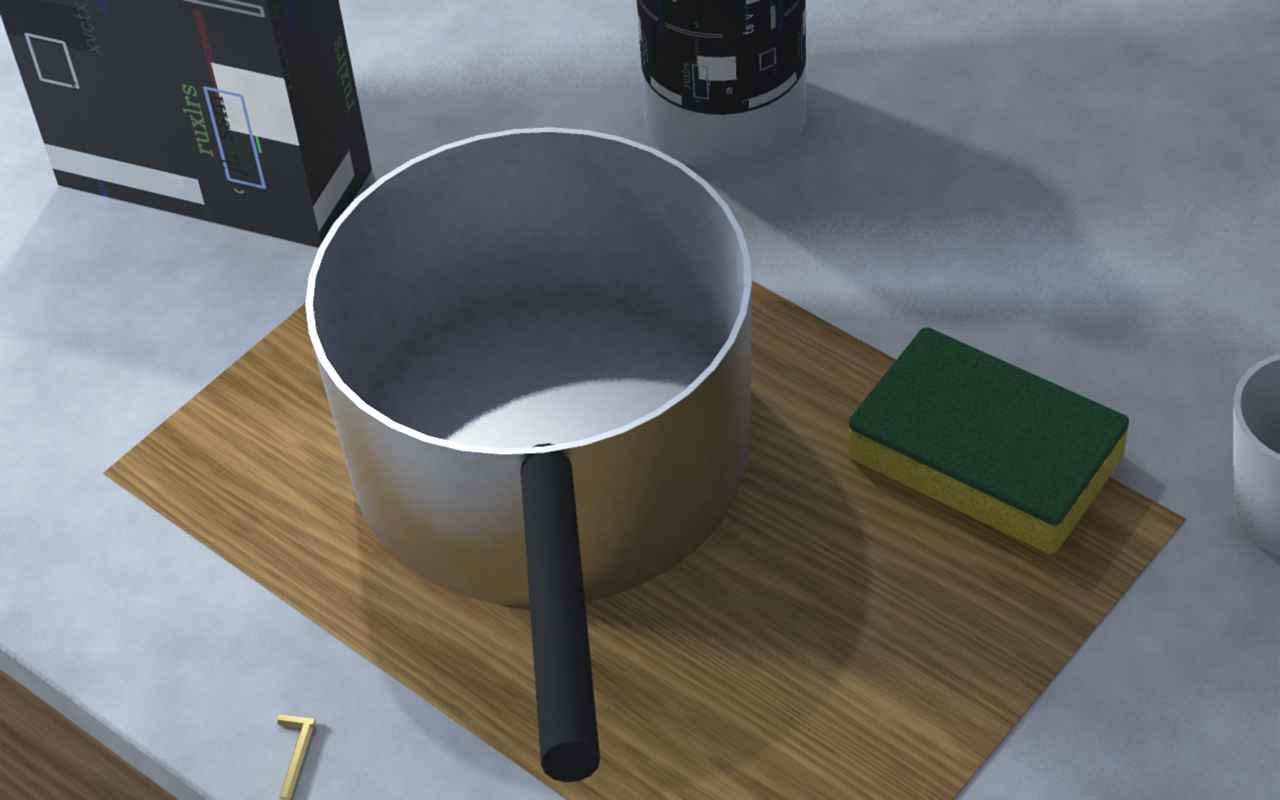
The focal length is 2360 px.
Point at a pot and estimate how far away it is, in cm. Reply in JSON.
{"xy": [528, 351], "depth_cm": 117.8}
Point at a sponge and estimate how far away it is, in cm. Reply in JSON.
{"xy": [988, 439], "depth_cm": 109.4}
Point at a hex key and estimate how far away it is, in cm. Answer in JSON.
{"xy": [297, 752], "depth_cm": 103.3}
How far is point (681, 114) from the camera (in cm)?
124.0
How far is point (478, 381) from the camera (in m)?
1.167
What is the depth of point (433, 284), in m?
1.168
